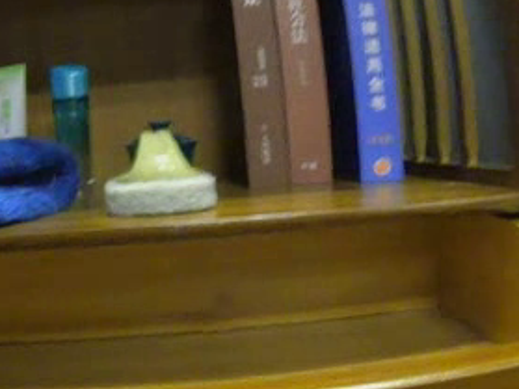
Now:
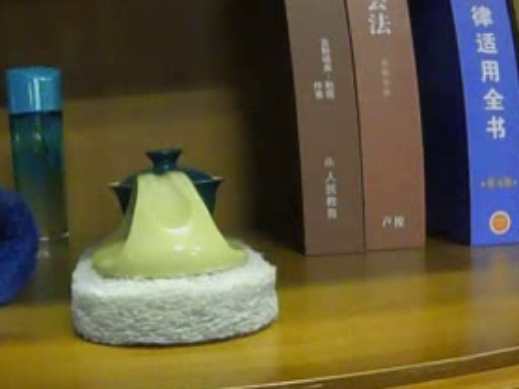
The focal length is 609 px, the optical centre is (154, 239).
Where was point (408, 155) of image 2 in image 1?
[317, 121]
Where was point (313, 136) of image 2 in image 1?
[253, 111]
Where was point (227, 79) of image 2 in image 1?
[204, 70]
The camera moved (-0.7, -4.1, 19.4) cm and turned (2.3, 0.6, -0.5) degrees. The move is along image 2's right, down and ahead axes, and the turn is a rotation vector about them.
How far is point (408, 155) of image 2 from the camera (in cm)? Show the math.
Same point in image 1: (317, 121)
Lens distortion: too large to triangulate
Depth by eye ≈ 32.5 cm
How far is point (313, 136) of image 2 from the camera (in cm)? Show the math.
Same point in image 1: (253, 111)
Lens distortion: too large to triangulate
Depth by eye ≈ 32.4 cm
